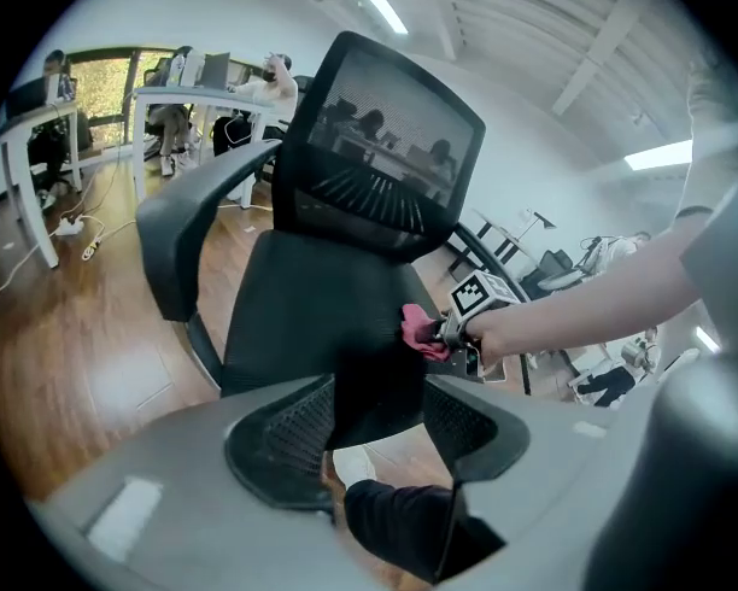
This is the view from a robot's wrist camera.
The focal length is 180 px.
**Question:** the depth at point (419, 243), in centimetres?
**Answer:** 49 centimetres.

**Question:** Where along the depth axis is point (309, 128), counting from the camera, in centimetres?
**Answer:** 26 centimetres.

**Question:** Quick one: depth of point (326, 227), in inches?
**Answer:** 17 inches.

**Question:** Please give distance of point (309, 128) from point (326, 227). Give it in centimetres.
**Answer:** 22 centimetres.

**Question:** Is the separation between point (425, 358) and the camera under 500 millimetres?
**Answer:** Yes.

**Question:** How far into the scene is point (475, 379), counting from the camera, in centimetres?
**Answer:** 22 centimetres.

